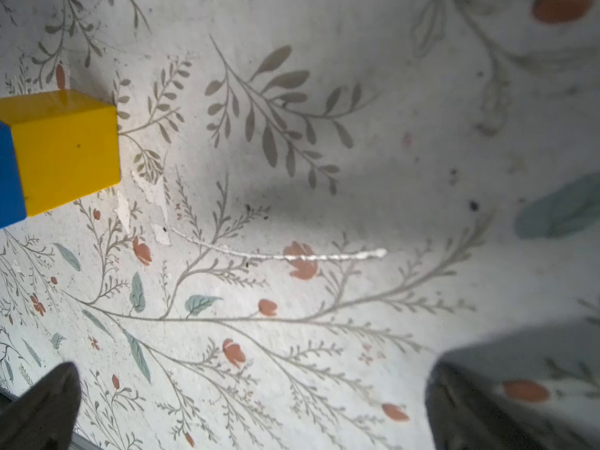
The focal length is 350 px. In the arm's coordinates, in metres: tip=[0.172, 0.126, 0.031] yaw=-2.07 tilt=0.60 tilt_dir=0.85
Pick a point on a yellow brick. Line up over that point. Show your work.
Yellow brick: at (64, 127)
Spot straight below the gripper: (304, 322)
Gap right in the image ≈ -0.086 m
Gap up in the image ≈ 0.053 m
Image right, in the arm's axes = (cos(yaw), sin(yaw)) = (cos(-2.07), sin(-2.07)) = (-0.479, -0.878)
Image up, in the arm's axes = (-sin(yaw), cos(yaw)) = (0.878, -0.479)
Move = gap right · image right + gap up · image up = -0.086 · (-0.479, -0.878) + 0.053 · (0.878, -0.479) = (0.088, 0.050) m
Target = tip + move = (0.172, 0.126) + (0.088, 0.050) = (0.260, 0.176) m
Length of the move = √(0.088² + 0.050²) = 0.101 m
Lined up before the move (within 0.02 m)? 0.101 ≥ 0.02, so no
